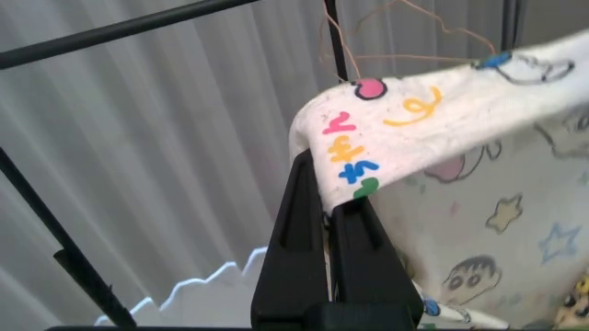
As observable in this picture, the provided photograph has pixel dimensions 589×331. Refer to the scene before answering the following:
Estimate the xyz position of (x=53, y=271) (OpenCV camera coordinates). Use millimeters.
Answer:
(-1024, 439, 1280)

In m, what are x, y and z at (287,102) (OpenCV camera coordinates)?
(-0.019, -0.297, 1.325)

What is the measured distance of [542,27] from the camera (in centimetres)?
126.9

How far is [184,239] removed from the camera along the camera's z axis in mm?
1431

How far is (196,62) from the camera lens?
1.154m

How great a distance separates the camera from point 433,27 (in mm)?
1408

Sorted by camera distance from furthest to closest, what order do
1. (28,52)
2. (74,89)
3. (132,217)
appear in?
(132,217), (74,89), (28,52)

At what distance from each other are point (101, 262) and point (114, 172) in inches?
17.33

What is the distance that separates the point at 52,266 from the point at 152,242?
1.306ft

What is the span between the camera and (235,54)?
3.893 ft

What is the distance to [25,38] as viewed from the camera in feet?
3.194

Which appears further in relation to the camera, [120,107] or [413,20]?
[413,20]

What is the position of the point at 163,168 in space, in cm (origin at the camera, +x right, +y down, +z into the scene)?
(-54.9, -0.3, 127.5)

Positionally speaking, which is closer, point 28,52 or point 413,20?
point 28,52

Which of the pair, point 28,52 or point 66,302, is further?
point 66,302

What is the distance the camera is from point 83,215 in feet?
4.054

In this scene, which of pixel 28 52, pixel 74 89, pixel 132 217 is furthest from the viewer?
pixel 132 217

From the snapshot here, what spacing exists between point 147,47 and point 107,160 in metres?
0.477

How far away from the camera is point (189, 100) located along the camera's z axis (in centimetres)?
120.3

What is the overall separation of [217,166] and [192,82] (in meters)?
0.381

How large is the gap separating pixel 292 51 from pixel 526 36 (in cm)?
107.5

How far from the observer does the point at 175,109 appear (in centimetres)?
119.9

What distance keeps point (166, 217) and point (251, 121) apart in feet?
1.925
